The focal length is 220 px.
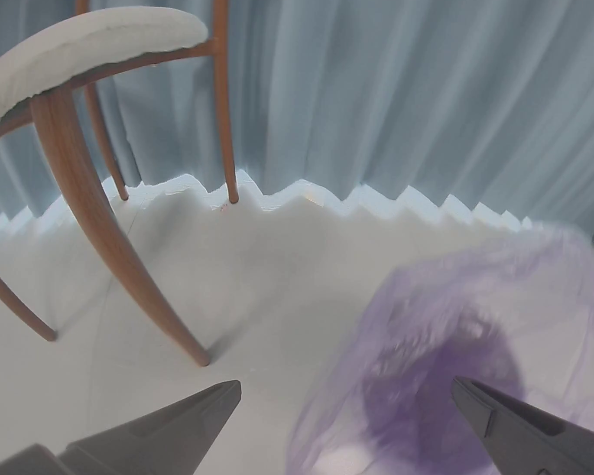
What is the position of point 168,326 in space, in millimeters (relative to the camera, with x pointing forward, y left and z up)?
(241, 156, -99)

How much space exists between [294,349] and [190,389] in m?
0.203

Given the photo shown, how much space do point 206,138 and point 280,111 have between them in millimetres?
189

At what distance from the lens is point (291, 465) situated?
0.250m

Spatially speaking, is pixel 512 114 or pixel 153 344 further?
pixel 512 114

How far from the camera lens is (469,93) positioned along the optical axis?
456mm

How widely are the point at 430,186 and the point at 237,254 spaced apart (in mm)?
651

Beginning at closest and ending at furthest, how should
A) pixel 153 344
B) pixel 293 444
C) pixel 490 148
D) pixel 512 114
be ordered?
1. pixel 293 444
2. pixel 153 344
3. pixel 512 114
4. pixel 490 148

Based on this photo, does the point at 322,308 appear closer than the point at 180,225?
Yes

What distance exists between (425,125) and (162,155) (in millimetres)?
669

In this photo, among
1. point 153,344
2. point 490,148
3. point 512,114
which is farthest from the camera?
point 490,148

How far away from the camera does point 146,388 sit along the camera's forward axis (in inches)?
12.26

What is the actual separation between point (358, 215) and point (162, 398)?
644 mm

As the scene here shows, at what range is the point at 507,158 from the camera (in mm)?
550

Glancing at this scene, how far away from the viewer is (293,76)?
1.352 ft

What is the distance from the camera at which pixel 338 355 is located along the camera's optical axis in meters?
0.388

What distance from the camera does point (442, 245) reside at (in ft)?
2.027

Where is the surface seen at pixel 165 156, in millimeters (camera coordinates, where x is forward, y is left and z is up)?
(563, 354, 221)

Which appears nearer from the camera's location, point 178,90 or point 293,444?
point 293,444

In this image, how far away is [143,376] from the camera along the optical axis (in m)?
0.325

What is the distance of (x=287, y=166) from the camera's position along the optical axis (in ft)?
1.976

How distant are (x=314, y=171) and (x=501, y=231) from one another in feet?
2.767

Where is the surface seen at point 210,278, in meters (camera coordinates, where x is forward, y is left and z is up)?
(0.473, 0.187, -0.083)
